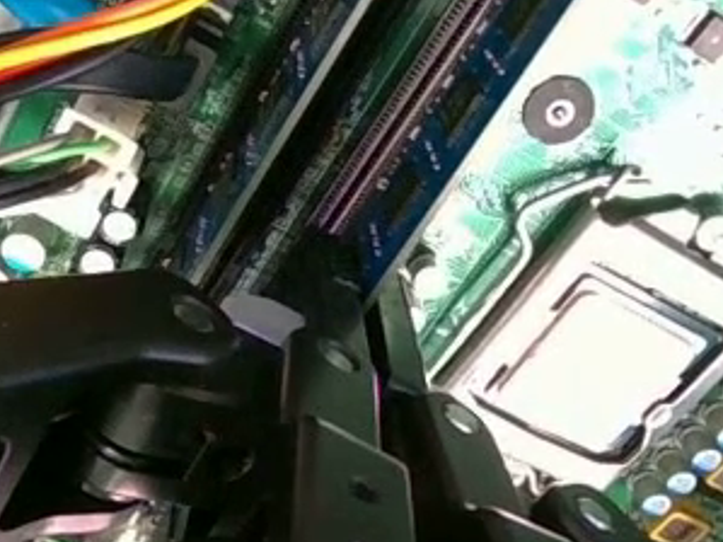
The estimated depth of the silver processor at (598, 356) from the camera is 7.4 in.
Seen from the camera, of pixel (279, 187) and pixel (129, 20) the further one is pixel (279, 187).
The distance from pixel (250, 243) to the silver processor at (598, 356) is 2.8 in.
The distance from pixel (129, 20) to pixel (155, 143) is 2.0 in.
The Euclidean distance from pixel (279, 187) to pixel (400, 444) measures 2.2 in.
Between pixel (153, 64) and pixel (250, 243), the one closer to the camera is pixel (153, 64).
